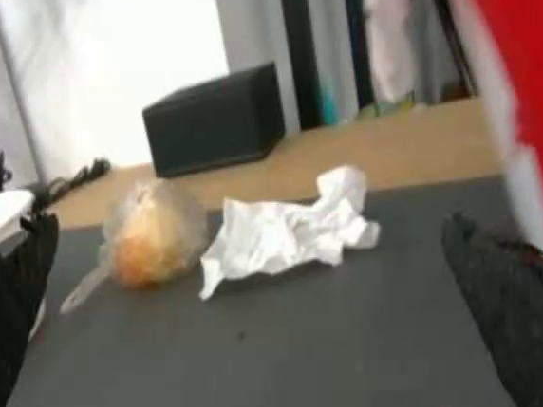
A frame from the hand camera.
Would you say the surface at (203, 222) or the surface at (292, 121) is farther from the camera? the surface at (292, 121)
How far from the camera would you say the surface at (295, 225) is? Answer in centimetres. about 42.6 centimetres
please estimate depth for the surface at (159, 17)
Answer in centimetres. about 85.1 centimetres
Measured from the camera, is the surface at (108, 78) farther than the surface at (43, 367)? yes
